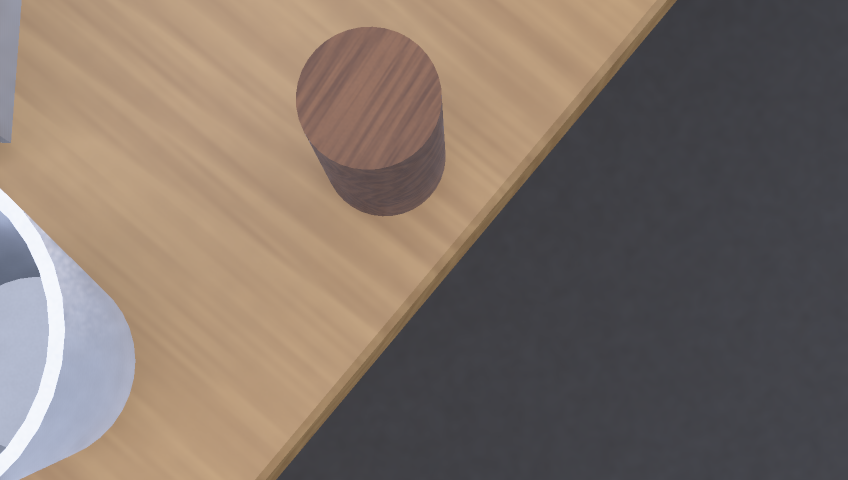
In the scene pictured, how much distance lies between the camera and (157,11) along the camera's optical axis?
391 mm

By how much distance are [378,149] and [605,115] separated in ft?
2.958

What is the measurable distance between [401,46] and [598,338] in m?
0.877

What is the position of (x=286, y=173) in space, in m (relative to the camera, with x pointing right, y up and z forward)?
(-0.037, 0.018, 0.384)

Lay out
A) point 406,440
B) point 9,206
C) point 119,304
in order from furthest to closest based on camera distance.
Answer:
point 406,440 > point 119,304 > point 9,206

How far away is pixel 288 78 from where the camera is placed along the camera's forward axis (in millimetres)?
388

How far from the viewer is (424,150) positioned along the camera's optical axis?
0.322 m

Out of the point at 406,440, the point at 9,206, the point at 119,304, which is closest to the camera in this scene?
the point at 9,206

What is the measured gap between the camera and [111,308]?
13.93 inches

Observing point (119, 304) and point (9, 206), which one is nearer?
point (9, 206)

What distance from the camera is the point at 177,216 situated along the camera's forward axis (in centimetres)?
38.4

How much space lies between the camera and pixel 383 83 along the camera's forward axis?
318mm

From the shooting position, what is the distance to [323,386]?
0.377 meters

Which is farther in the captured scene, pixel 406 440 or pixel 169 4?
pixel 406 440

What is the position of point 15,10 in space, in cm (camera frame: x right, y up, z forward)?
(-11.0, 6.2, 38.8)

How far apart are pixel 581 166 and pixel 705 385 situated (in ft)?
0.674

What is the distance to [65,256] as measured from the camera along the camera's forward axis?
1.009ft

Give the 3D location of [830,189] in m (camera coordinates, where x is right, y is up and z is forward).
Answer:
(0.335, 0.042, 1.185)

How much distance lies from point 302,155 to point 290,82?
2.0cm

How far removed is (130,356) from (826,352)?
0.896 meters

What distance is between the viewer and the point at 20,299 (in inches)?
14.87
